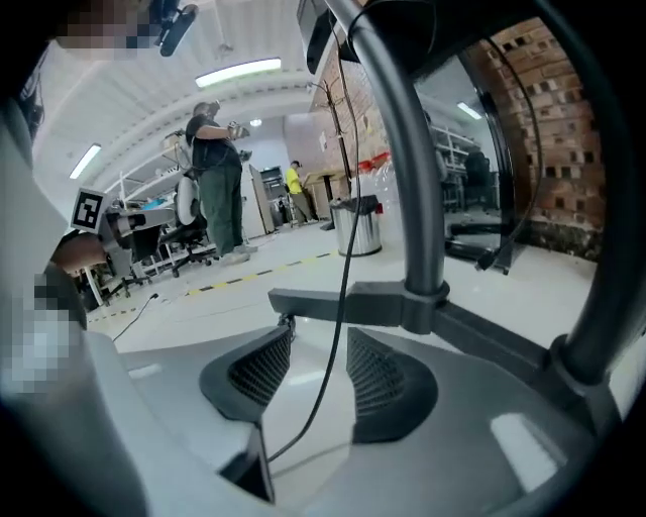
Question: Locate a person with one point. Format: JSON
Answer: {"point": [217, 183]}

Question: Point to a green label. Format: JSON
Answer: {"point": null}

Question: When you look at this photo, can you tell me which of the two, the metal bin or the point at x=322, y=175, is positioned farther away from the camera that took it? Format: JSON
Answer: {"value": "point at x=322, y=175"}

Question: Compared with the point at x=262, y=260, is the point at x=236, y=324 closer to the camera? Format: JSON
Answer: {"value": true}

